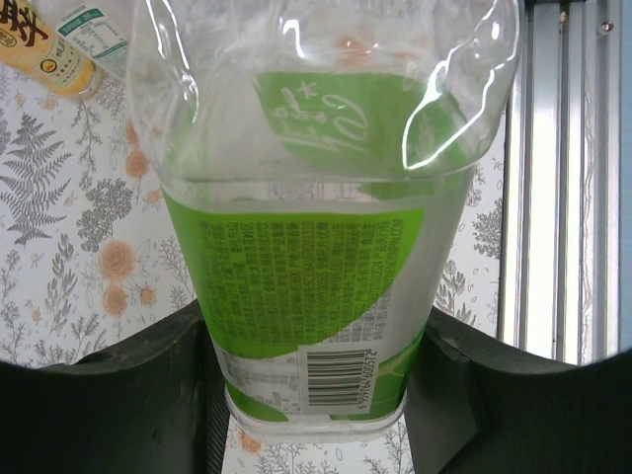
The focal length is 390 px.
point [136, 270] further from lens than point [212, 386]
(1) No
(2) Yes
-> (2) Yes
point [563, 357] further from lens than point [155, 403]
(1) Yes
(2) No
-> (1) Yes
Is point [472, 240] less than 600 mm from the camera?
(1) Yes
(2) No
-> (1) Yes
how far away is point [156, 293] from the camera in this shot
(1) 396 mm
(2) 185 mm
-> (1) 396 mm
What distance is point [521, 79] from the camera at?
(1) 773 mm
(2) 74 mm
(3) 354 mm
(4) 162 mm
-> (3) 354 mm
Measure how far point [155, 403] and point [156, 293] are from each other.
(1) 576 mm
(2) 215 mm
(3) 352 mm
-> (3) 352 mm
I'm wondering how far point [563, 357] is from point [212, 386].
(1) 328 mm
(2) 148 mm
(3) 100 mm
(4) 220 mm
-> (1) 328 mm
